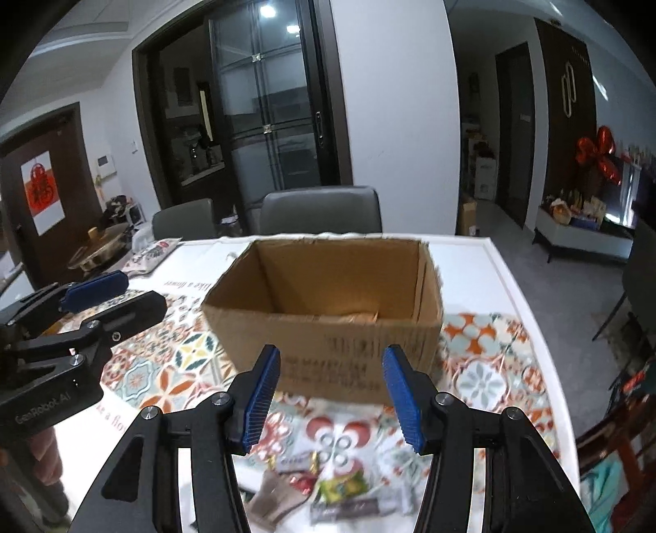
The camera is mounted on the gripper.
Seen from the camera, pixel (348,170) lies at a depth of 1.3 meters.
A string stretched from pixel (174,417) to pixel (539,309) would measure 1.9 meters.
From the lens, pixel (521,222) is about 2.2 meters away.
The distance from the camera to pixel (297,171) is 1.5 meters.
